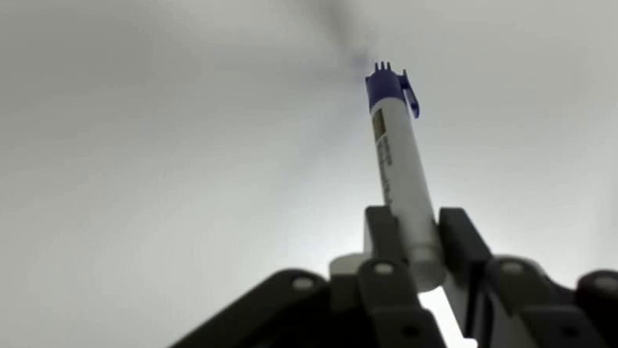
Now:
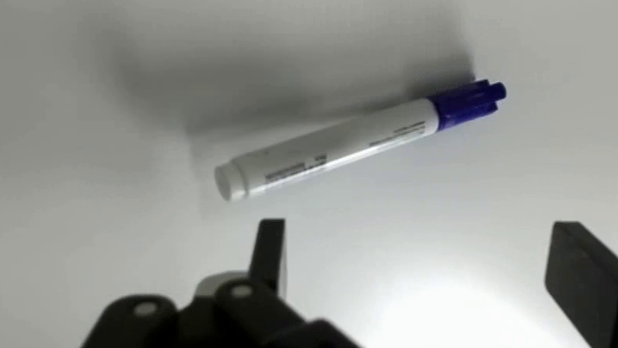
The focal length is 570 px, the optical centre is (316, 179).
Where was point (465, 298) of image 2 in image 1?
hidden
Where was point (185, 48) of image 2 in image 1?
[93, 21]
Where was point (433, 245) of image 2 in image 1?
[357, 198]
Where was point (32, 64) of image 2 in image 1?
out of view
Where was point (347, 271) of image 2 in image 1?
[273, 223]
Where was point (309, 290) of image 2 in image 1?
[235, 241]
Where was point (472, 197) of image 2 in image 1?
hidden
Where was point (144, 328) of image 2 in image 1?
on the gripper
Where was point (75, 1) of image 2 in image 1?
out of view
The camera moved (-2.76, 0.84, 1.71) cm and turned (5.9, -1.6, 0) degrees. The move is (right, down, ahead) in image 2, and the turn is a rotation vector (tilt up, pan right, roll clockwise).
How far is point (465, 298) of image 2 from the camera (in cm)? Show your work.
In image 1: hidden, so can't triangulate
Estimated depth: about 31.7 cm
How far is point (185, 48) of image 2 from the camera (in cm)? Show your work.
In image 1: (93, 21)
Lens distortion: small
Corrected for the turn = (93, 21) rotated by (-5.9, 1.6, 0) degrees = (116, 84)
Disparity in x = 116 - 185 = -69 px
Pixels from centre = 116 - 316 = -200 px
Depth = (focal length * move right - pixels from centre * move ahead) / disparity = (570 * (-2.76) - (-200) * 1.71) / (-69) = (-1573.2 - (-342)) / (-69) = -1231.2 / (-69) = 17.8 cm
